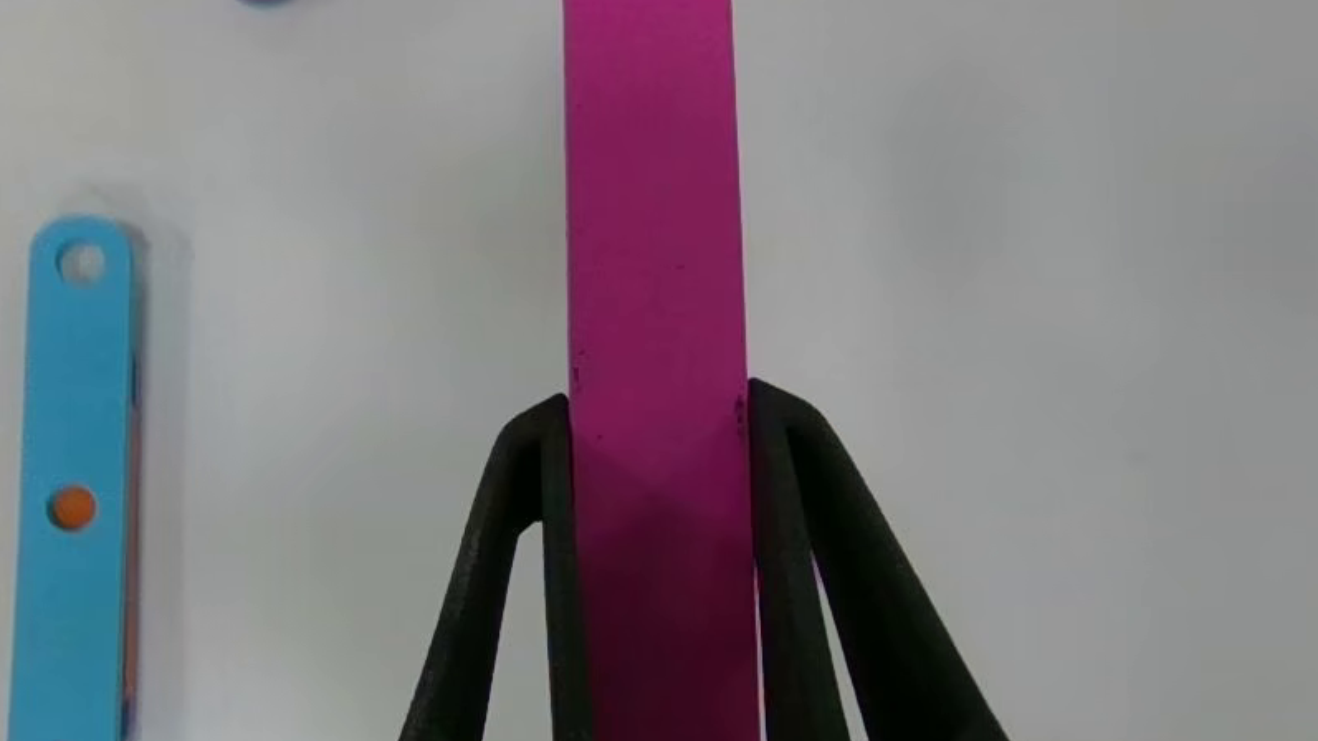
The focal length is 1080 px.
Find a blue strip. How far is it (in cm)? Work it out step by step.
Position in the image: (83, 315)
Opposite edges: (19, 516), (128, 521)
Size in pixels = √((128 - 19)² + (521 - 516)²) = 109 px
Real size ≈ 2.1 cm
Distance = focal length · real size / size in pixels = 1080 · 2.1 / 109 = 20.8 cm
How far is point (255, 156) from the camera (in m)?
0.23
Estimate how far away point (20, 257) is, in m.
0.23
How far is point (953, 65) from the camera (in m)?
0.26
